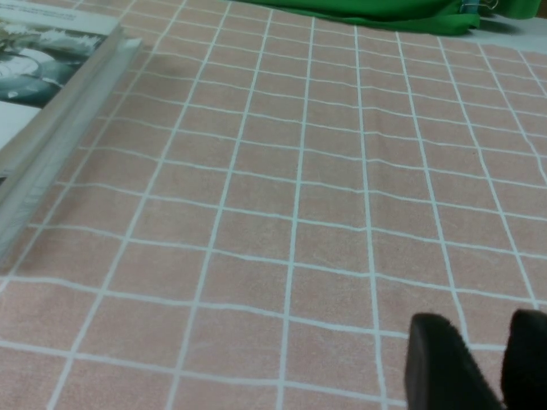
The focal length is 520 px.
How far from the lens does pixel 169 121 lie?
0.42m

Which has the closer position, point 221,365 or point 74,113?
point 221,365

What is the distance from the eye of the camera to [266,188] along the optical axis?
364 mm

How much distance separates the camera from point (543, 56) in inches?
24.58

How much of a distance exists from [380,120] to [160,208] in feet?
0.73

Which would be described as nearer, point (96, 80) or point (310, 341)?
point (310, 341)

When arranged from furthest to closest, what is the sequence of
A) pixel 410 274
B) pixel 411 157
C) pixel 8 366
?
pixel 411 157 → pixel 410 274 → pixel 8 366

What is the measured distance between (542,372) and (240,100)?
39.6 centimetres

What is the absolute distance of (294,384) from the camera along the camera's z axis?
245mm

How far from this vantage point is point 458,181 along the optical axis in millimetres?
397

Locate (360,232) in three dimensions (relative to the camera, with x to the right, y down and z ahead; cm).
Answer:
(5.7, 1.8, 33.8)

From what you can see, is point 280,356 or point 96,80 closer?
point 280,356

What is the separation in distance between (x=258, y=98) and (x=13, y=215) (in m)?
0.23

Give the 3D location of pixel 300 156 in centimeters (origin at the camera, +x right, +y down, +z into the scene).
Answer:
(2.1, -3.8, 40.0)

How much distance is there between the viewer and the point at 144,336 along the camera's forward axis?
0.846 ft

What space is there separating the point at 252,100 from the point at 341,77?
0.359ft

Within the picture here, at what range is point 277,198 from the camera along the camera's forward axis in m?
0.36

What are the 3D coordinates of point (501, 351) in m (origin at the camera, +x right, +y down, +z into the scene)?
(0.122, 0.079, 0.274)

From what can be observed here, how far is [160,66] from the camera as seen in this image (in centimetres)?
49.0

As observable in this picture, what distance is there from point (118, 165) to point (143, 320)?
0.14 metres

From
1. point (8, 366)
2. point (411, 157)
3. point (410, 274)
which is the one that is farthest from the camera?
point (411, 157)

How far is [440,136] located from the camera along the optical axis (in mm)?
448

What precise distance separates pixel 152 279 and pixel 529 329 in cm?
22.4
